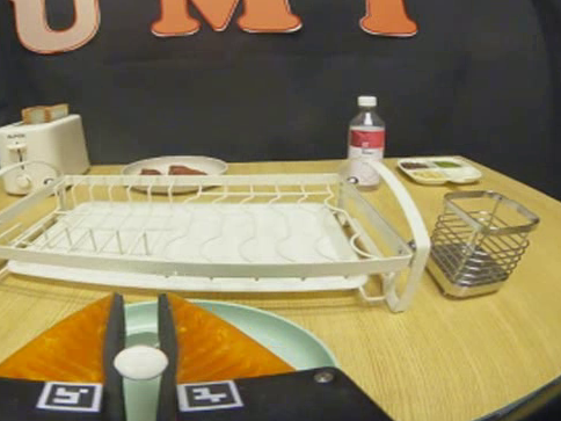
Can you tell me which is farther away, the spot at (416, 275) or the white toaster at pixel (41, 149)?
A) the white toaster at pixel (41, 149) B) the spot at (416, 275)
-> A
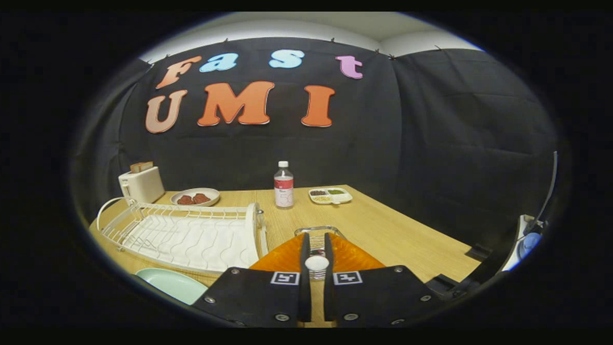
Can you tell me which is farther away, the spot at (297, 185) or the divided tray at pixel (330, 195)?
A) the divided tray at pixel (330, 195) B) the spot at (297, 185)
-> B
